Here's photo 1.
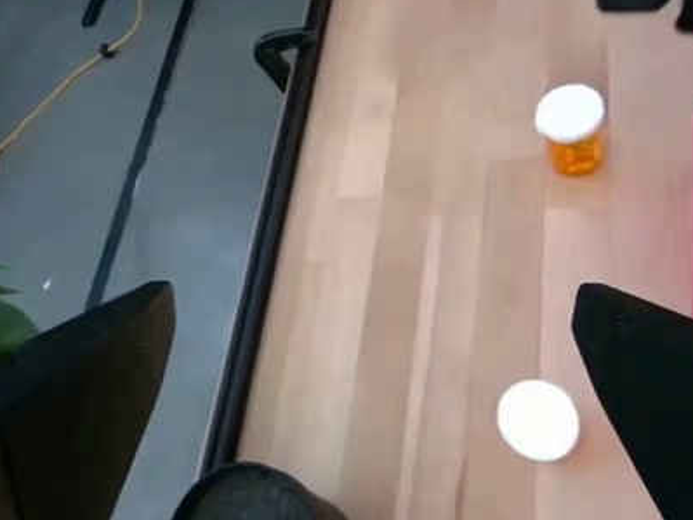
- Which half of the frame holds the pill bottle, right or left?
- Right
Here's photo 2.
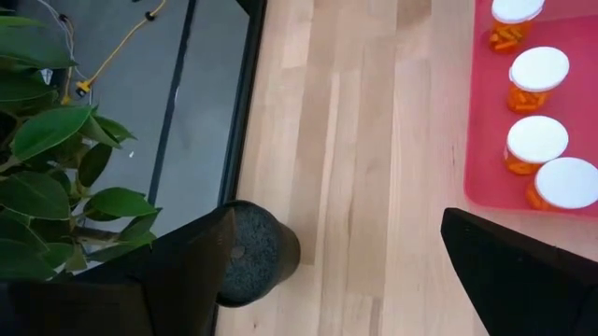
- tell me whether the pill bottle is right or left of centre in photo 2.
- Right
